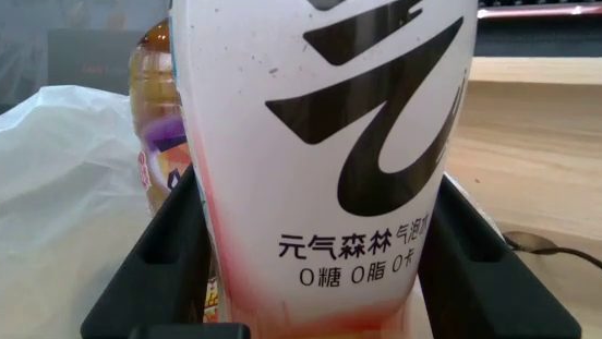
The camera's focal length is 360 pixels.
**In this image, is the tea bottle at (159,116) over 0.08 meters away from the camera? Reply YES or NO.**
YES

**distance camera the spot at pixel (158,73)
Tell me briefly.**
Estimated at 0.150 meters.

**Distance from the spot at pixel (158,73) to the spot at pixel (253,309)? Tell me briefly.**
I get 0.111 meters.

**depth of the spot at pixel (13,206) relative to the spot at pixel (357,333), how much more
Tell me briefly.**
The spot at pixel (13,206) is farther by 0.090 meters.

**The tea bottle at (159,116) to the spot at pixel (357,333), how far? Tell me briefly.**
Best guess: 0.113 meters.

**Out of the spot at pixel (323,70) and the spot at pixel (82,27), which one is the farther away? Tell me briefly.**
The spot at pixel (82,27), it's more distant.

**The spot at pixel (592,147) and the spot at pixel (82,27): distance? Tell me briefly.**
approx 0.556 meters

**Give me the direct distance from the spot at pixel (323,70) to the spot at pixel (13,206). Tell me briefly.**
roughly 0.200 meters

